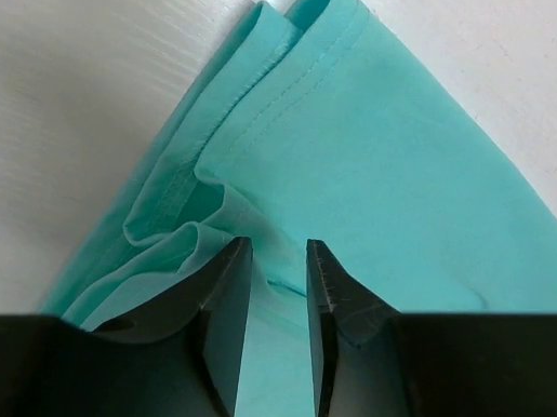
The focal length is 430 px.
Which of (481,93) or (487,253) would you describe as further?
(487,253)

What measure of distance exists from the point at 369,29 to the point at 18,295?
17.4 centimetres

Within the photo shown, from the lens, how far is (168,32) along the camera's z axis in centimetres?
13.8

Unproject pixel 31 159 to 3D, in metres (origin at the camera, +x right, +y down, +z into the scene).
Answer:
(-0.085, -0.017, 0.149)

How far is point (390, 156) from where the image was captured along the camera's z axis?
183mm

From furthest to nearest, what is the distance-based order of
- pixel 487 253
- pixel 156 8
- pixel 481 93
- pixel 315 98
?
pixel 487 253 → pixel 481 93 → pixel 315 98 → pixel 156 8

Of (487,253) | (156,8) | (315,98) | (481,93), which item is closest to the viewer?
(156,8)

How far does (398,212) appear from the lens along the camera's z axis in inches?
7.94

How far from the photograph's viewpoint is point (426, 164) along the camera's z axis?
19.1 centimetres

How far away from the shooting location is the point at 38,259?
6.72 inches

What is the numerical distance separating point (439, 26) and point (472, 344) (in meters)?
0.160

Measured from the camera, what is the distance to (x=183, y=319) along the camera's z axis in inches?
3.10

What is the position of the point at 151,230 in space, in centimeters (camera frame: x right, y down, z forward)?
(-4.9, 0.9, 16.6)

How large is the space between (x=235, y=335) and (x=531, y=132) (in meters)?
0.178

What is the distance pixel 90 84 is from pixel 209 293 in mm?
88

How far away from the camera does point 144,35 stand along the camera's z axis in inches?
5.37

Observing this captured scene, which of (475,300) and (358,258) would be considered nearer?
(358,258)

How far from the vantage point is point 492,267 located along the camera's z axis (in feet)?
0.798

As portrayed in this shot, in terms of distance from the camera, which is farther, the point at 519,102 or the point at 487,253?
the point at 487,253

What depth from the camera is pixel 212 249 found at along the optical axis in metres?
0.150

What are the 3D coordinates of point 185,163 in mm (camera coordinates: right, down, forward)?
(-34, -17, 158)

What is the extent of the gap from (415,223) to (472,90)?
0.220 ft

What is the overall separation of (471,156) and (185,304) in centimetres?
16.1
